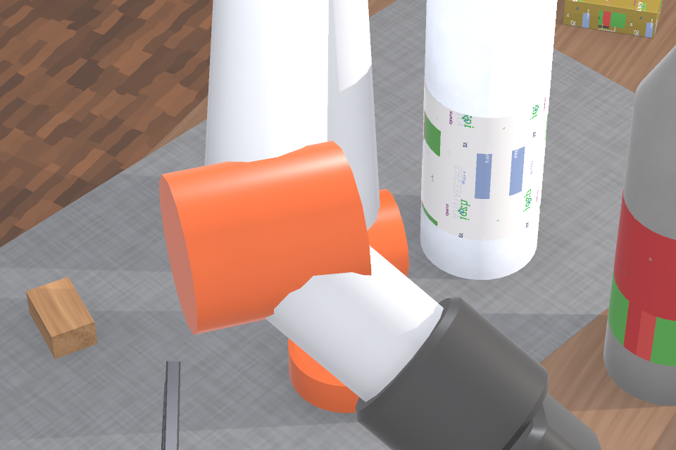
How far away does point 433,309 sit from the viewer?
744mm

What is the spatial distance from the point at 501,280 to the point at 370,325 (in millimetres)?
723

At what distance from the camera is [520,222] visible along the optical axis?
1417 mm

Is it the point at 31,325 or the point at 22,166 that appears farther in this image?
the point at 22,166

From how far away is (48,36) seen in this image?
2822 mm

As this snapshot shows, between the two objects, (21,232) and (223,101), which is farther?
(21,232)

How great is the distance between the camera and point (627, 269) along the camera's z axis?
129.7 centimetres

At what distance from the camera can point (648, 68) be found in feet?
5.34

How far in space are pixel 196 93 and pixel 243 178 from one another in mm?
2008

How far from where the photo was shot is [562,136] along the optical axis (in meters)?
1.56

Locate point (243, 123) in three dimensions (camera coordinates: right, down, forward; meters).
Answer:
(-0.036, -0.039, 0.751)

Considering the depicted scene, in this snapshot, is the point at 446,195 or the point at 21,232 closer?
the point at 446,195

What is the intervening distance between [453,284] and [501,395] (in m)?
0.71

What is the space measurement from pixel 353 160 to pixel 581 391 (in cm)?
25.9

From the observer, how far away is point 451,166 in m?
1.38

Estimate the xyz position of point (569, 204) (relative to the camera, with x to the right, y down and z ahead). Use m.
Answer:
(0.177, -0.016, 1.505)

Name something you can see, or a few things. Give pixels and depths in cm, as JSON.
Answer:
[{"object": "block", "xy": [61, 317], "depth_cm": 138.9}]

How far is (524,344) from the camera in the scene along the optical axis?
1.40 meters
